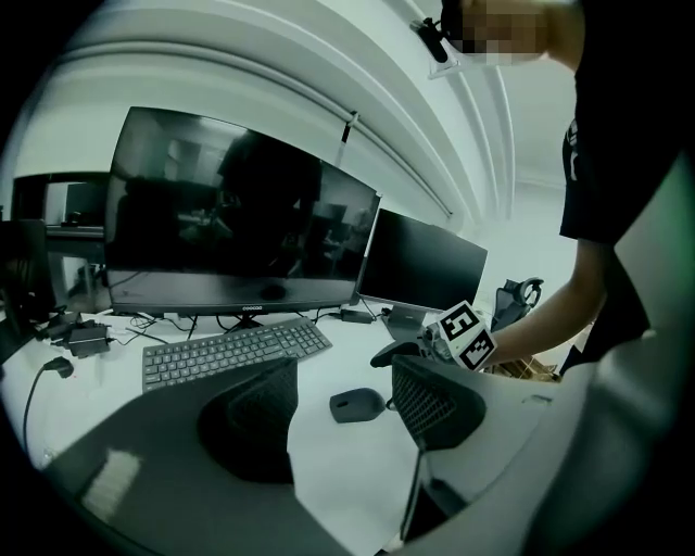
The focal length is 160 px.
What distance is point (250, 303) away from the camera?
0.337 meters

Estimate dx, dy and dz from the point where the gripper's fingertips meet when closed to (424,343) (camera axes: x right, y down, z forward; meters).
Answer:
(0.128, 0.066, 0.155)

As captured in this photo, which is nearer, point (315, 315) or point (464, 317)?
point (464, 317)

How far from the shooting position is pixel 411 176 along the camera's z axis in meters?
1.207

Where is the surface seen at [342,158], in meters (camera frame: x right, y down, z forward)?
(-0.028, -0.671, 0.804)

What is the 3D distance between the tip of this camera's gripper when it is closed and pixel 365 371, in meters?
0.335

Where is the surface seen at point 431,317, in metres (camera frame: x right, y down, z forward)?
(0.487, 0.236, 0.875)

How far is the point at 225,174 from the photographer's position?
22.1 centimetres

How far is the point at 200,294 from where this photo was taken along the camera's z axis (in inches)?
10.29

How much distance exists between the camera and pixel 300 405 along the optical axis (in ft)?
0.829

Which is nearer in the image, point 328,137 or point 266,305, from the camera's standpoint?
point 266,305

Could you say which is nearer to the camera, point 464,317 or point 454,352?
point 454,352

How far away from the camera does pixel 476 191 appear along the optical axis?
1.567 metres

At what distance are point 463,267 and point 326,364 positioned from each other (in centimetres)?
63.5

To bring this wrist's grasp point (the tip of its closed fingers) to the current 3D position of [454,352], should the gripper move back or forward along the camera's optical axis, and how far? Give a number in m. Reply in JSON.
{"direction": "forward", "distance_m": 0.076}

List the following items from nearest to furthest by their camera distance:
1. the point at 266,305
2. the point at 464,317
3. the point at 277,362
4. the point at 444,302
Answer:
the point at 277,362 → the point at 464,317 → the point at 266,305 → the point at 444,302

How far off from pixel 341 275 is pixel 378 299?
0.627 feet

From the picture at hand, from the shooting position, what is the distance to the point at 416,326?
698 millimetres

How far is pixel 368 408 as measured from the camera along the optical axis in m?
0.260

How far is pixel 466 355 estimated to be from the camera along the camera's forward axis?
0.181 meters

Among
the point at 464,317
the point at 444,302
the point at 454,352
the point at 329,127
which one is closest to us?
the point at 454,352

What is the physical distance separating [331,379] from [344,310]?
0.348m

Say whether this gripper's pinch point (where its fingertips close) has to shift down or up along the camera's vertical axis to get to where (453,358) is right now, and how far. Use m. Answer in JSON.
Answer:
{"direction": "down", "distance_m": 0.065}

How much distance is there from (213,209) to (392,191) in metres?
1.194

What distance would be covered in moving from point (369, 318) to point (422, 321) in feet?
1.090

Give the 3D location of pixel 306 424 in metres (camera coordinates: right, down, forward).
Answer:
(-0.069, 0.252, 0.220)

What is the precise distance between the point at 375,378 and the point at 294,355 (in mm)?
205
